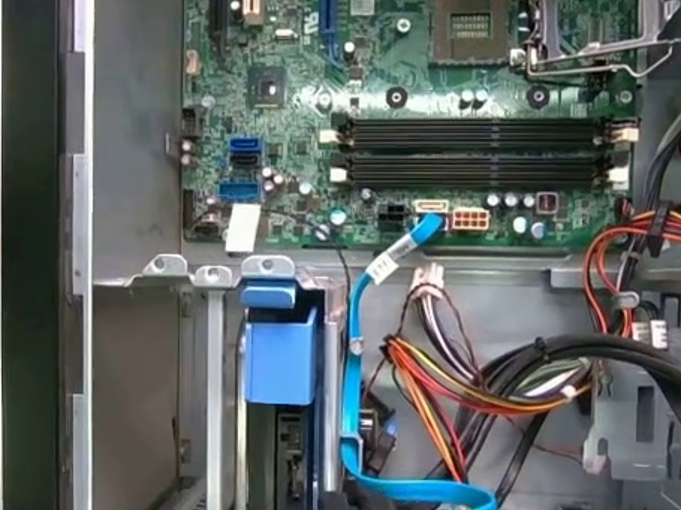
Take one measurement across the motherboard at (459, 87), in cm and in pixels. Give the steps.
True span ~ 24.4 cm
Edges: (183, 87), (636, 87)
Span in pixels = 636 - 183 = 453 px
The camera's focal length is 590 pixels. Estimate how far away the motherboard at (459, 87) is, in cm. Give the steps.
Depth = focal length * true span / span in pixels = 590 * 24.4 / 453 = 31.8 cm
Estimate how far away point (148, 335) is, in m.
0.304
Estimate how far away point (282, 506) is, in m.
0.197
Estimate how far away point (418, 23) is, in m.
0.320
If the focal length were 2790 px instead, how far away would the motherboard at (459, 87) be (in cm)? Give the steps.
Depth = focal length * true span / span in pixels = 2790 * 24.4 / 453 = 150.3 cm
